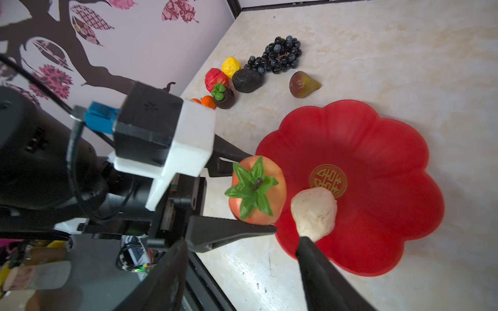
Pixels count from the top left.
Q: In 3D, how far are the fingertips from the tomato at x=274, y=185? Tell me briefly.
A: Approximately 5.6 cm.
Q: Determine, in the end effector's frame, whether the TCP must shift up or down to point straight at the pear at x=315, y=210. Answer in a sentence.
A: The gripper should go down.
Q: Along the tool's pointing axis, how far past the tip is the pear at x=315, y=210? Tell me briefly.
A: The pear at x=315, y=210: 12.2 cm.
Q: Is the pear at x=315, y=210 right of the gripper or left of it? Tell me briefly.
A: Right, I think.
